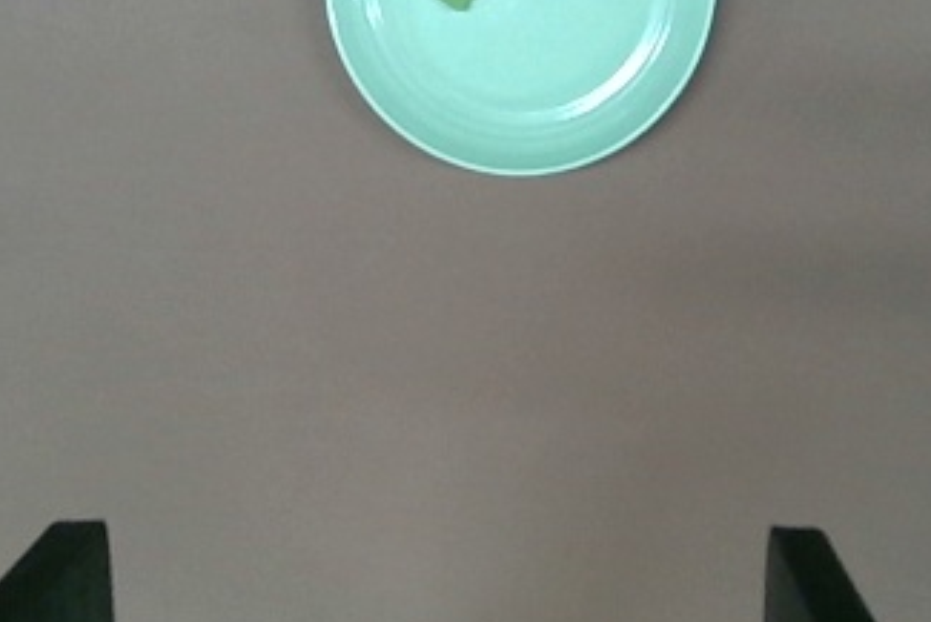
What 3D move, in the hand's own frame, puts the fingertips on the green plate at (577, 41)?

Measured from the fingertips in the end effector's frame, the green plate at (577, 41) lies 4.6cm to the right, 9.2cm up and 43.6cm forward.

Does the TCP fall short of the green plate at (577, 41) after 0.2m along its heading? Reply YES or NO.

YES.

